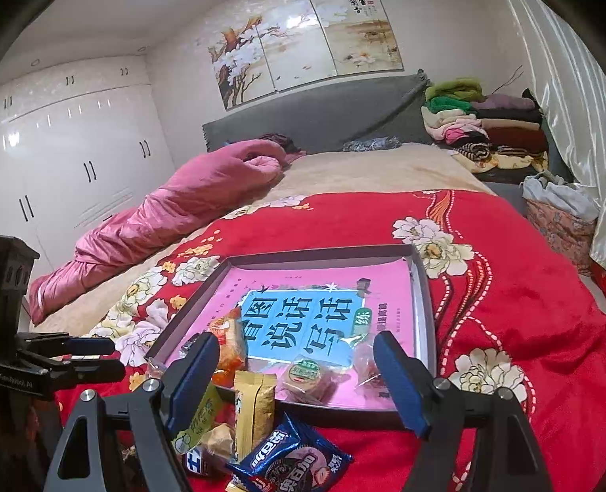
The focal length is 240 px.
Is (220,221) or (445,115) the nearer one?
(220,221)

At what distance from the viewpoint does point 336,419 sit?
0.475 ft

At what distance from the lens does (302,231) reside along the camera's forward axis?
50.5cm

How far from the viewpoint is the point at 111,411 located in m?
0.048

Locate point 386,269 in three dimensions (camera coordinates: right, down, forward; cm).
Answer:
(11.0, 2.9, 30.6)

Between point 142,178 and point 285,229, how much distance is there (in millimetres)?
2565

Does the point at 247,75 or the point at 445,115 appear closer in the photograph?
the point at 445,115

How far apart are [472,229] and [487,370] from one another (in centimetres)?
27.0

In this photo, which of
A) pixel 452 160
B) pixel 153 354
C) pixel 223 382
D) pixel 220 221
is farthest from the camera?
pixel 452 160

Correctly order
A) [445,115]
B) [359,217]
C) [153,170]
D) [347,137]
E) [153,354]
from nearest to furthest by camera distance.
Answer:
[153,354], [359,217], [445,115], [347,137], [153,170]

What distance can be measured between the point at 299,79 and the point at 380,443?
249.0 cm

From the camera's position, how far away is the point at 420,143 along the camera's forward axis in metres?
1.649

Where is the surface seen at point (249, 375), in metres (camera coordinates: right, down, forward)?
(-0.042, 0.100, 0.167)

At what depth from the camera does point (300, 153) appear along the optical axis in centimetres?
198.8

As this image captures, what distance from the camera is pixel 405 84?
155.2 cm

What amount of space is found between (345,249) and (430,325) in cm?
17.5

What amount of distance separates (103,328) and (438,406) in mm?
518

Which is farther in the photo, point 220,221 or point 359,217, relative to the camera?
point 220,221

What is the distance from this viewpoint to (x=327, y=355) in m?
0.217

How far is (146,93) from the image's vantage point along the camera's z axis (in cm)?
216.5

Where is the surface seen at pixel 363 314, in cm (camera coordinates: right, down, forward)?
(6.7, 7.4, 25.5)

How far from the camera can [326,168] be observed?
1.167 metres

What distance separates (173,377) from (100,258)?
0.835 m
